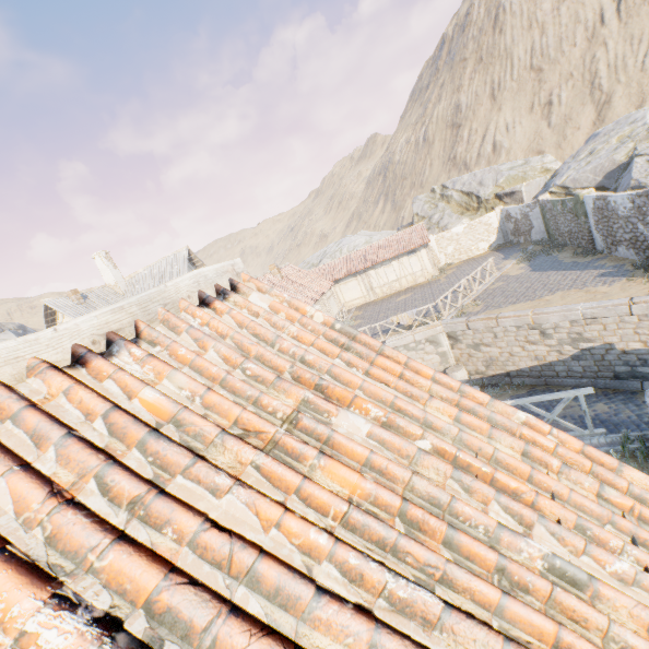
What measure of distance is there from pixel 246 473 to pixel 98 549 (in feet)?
1.82

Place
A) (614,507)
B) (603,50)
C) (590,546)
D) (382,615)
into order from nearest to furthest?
(382,615) → (590,546) → (614,507) → (603,50)

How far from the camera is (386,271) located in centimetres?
3024

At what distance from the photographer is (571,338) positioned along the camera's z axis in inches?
542

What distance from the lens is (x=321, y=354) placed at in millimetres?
2447

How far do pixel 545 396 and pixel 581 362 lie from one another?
27.8 feet

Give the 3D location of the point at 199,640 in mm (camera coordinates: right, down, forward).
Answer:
(-357, 901, 1000)

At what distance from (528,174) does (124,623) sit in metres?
38.3

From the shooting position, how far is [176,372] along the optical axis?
180 centimetres

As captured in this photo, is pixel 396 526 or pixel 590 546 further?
pixel 590 546

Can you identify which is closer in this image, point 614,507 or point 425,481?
point 425,481

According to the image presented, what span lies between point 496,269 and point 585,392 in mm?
18536

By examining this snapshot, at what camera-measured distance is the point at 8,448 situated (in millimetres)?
1263

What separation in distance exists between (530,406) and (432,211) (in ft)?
108

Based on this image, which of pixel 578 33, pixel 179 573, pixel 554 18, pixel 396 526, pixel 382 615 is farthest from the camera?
pixel 554 18

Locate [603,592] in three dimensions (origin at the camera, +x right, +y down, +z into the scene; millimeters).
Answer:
(1195, 1149, 1514)

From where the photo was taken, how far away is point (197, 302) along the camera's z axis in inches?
98.1

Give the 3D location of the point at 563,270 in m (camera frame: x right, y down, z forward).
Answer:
(12.23, -2.78, 18.01)

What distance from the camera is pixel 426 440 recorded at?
2.01m

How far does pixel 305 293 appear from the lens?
23900 mm

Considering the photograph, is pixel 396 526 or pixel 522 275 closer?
pixel 396 526

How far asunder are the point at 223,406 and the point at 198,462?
13.5 inches

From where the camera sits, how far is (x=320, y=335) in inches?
104
